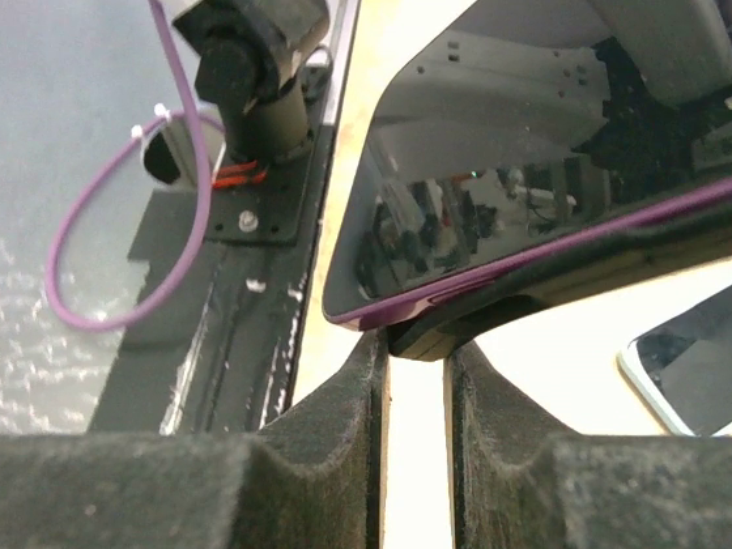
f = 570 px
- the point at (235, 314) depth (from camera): 38.3 centimetres
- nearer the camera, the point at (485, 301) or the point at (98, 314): The point at (485, 301)
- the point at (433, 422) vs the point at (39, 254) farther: The point at (39, 254)
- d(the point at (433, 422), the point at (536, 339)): 8.6 centimetres
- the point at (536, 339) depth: 35.5 centimetres
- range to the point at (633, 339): 33.6 centimetres
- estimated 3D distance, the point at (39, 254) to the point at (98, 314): 7.5 centimetres
